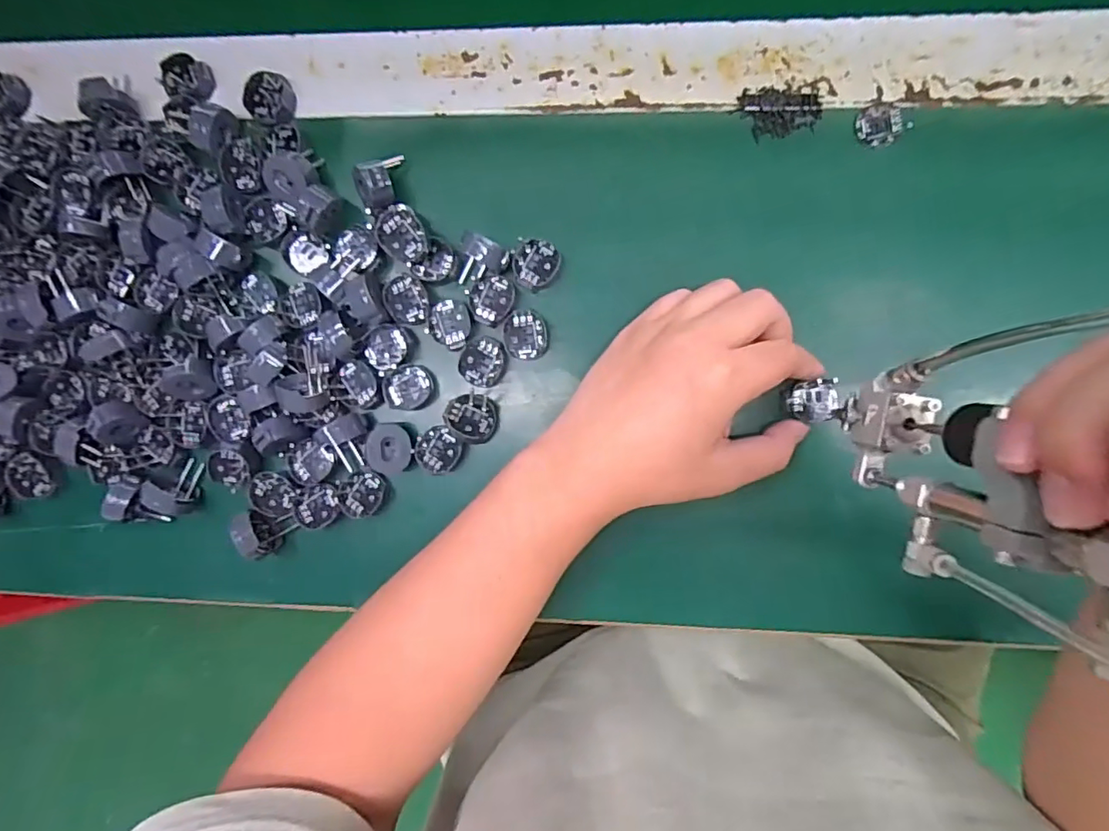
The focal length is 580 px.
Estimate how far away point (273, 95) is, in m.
0.338
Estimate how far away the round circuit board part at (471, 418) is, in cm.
33.4
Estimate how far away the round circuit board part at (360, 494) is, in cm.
34.4
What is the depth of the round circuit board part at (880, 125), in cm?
31.8
